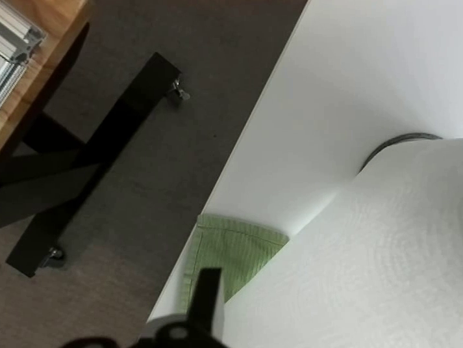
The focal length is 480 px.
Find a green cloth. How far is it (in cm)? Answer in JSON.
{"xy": [234, 246], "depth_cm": 51.3}
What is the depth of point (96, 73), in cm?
123.5
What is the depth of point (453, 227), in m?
0.26
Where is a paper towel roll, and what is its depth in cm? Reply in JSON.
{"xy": [355, 307], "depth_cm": 32.2}
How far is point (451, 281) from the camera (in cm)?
25.5
